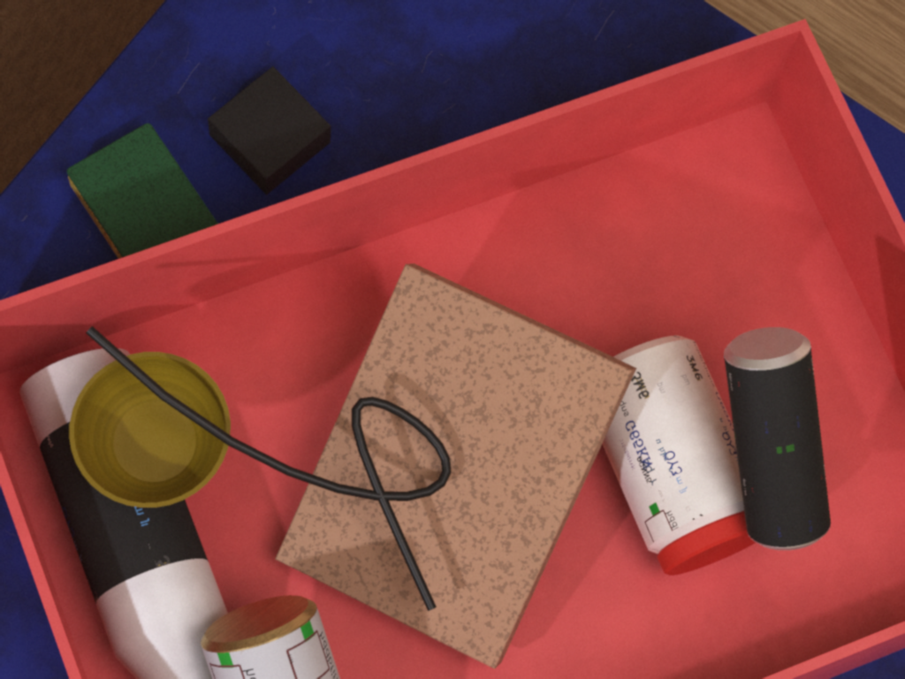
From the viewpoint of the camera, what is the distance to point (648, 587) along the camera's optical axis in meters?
1.523

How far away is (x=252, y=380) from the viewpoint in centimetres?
154.9

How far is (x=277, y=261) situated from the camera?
1.546 metres

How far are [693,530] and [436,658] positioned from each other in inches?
7.50

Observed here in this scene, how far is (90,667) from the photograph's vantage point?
148.3cm

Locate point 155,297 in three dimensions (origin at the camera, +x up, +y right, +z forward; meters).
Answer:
(0.028, -0.198, 1.519)

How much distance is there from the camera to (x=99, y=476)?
1.424m

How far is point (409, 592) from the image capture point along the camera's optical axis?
147.1 cm

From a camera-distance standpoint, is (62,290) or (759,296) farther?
(759,296)

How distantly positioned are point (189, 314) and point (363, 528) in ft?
0.670

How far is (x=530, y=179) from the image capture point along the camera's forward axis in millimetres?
1594

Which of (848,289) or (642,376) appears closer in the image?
(642,376)

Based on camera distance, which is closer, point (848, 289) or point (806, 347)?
point (806, 347)

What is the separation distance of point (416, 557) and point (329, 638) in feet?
0.282

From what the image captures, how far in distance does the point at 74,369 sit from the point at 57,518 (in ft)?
0.366

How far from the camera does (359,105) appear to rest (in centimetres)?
162.0

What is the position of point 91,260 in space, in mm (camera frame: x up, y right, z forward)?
(54, -249, 1572)
